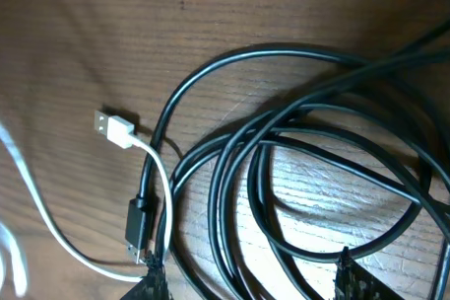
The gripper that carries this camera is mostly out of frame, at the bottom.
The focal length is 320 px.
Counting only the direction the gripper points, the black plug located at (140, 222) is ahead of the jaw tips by 8 cm.
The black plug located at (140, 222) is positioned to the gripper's left.
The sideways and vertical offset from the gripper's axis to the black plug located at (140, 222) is 6 cm to the left and 3 cm down.
